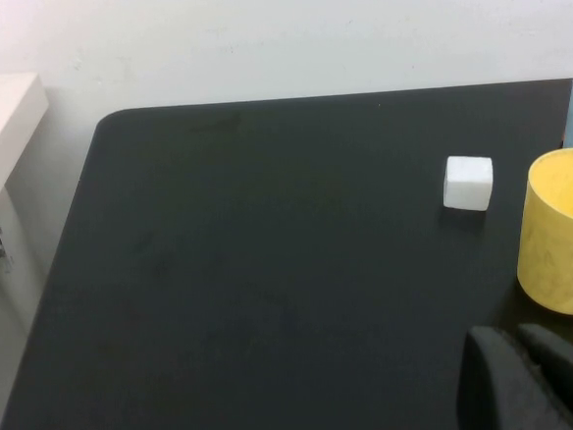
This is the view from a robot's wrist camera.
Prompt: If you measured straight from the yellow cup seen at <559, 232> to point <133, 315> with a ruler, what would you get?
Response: about 10.9 inches

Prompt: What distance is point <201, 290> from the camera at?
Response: about 16.8 inches

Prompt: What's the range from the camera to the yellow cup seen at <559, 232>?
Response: about 14.0 inches

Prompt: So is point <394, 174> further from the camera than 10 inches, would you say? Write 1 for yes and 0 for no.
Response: 1

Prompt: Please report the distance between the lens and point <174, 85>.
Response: about 24.9 inches

